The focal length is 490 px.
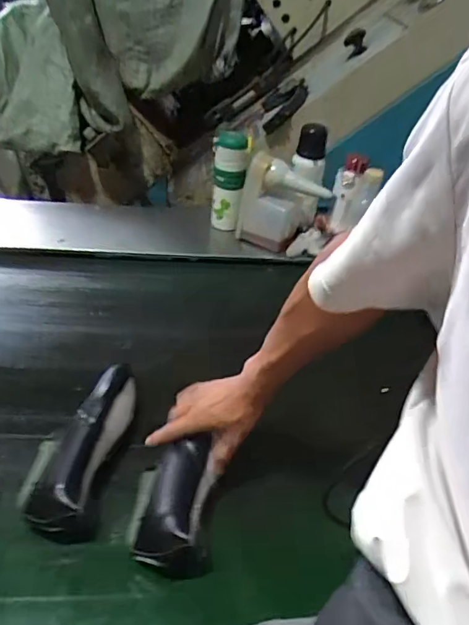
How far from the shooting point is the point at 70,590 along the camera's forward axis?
579 millimetres

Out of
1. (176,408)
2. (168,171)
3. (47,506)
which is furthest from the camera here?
(168,171)

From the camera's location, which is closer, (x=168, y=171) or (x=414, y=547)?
(x=414, y=547)

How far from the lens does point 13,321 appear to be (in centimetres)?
92.1

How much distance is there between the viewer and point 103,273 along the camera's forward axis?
1038 mm

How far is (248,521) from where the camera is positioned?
0.635 m

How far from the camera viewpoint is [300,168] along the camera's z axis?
111.4cm

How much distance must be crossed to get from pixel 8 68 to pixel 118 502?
1275 millimetres

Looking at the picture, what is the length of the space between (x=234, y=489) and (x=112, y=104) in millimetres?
959

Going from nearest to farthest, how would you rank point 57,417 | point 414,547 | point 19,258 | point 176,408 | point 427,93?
point 414,547 < point 176,408 < point 57,417 < point 19,258 < point 427,93

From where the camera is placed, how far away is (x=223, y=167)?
1.075 metres

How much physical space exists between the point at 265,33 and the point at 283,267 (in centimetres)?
100.3

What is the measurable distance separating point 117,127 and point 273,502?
3.394 feet

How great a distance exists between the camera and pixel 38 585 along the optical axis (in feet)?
1.896

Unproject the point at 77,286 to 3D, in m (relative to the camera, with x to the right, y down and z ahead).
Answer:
(-0.323, -0.053, 0.997)

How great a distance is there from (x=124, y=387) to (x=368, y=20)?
1224mm

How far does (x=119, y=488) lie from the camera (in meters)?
0.684

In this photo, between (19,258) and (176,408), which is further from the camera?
(19,258)

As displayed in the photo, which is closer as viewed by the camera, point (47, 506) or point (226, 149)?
point (47, 506)

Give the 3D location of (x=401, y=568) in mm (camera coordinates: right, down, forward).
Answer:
(111, 171, 324)

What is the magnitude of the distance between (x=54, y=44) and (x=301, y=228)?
2.693 feet

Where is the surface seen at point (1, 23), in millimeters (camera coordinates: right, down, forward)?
(-634, -785, 1320)

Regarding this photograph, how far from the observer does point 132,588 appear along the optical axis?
58.7cm
